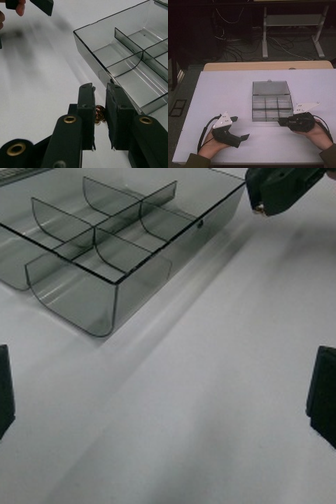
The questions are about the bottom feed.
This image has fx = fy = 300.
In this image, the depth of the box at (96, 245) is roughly 8.1 inches.
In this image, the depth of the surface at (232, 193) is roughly 9.2 inches.
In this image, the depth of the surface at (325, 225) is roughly 13.1 inches.
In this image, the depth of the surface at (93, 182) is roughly 9.9 inches.
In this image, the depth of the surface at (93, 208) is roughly 10.6 inches.
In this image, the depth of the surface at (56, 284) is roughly 6.2 inches.
